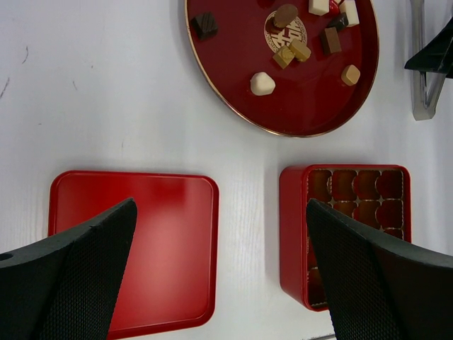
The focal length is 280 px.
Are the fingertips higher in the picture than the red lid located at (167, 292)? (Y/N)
Y
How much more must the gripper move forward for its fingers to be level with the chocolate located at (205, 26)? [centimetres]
About 26.9 cm
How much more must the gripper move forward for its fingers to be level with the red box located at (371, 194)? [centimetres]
About 14.1 cm
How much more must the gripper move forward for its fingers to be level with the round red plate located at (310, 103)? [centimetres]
About 25.2 cm
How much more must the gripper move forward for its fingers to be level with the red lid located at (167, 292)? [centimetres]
About 2.0 cm
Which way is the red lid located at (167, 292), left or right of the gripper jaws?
Left
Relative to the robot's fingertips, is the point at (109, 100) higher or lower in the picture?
Higher
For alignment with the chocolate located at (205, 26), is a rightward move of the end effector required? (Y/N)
N
